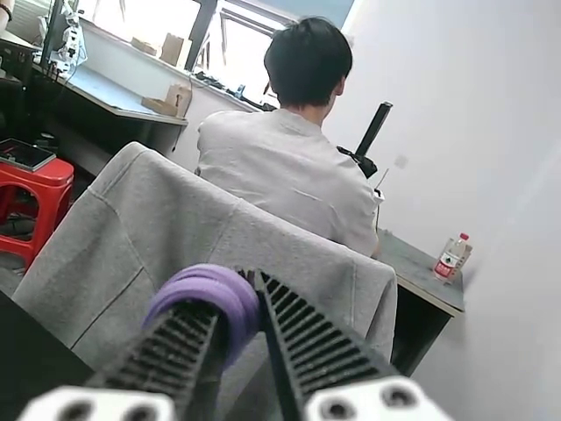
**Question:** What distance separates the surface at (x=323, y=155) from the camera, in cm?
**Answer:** 77.2 centimetres, roughly.

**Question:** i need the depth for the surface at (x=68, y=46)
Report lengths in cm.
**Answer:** 216.6 centimetres from the camera.

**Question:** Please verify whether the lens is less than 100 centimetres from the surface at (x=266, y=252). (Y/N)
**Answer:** Y

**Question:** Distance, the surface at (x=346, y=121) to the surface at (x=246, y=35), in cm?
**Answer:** It's about 88.8 centimetres.

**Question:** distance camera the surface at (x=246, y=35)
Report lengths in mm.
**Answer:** It's roughly 2446 millimetres from the lens.

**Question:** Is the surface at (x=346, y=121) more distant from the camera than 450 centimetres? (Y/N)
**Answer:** N

